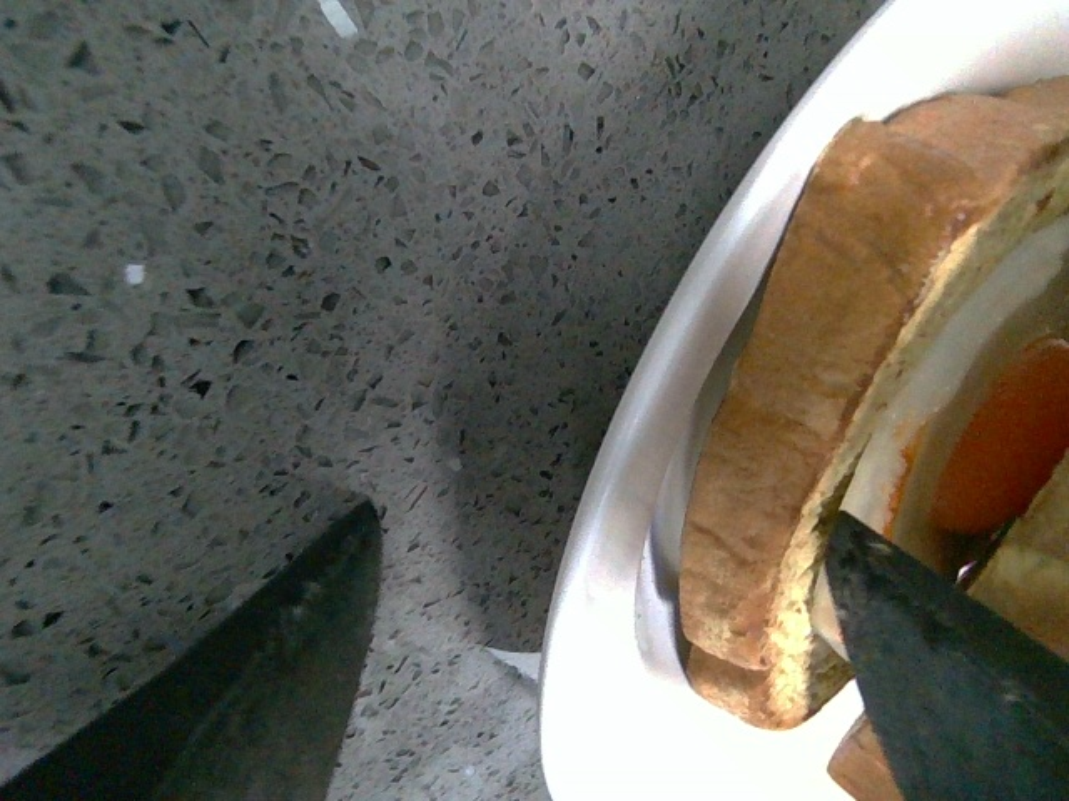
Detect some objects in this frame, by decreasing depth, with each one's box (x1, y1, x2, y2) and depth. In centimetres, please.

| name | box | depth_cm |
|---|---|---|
| white bowl | [540, 0, 1069, 801] | 11.7 |
| bread slice | [680, 78, 1069, 728] | 7.3 |

